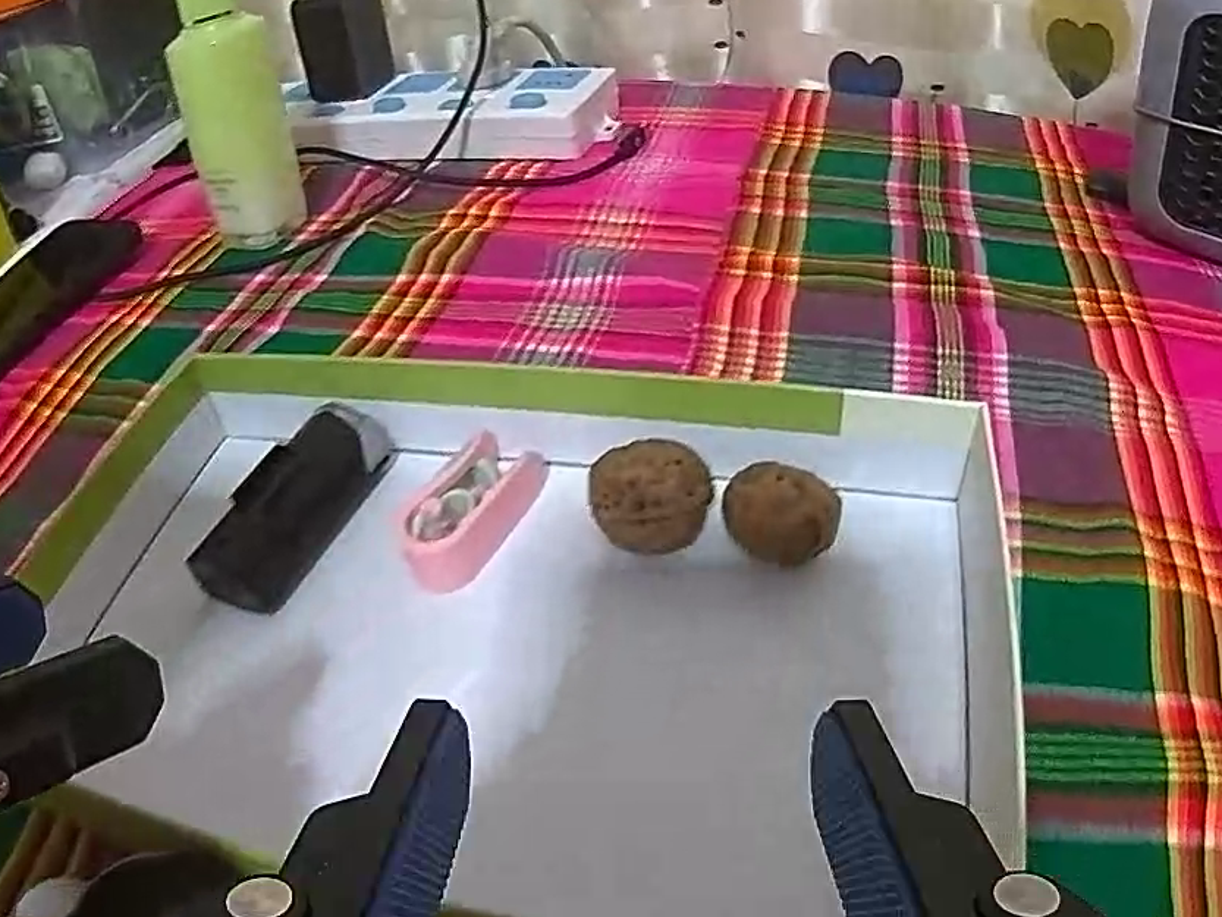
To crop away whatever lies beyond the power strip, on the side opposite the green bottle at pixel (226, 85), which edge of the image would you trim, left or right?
right
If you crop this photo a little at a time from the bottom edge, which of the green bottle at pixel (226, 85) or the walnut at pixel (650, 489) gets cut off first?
the walnut
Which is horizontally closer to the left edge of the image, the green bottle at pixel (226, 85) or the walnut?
the green bottle
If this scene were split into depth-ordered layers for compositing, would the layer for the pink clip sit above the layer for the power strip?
yes
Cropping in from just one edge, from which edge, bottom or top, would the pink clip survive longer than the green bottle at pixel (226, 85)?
top
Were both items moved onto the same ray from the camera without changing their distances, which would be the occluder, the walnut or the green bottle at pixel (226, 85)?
the walnut
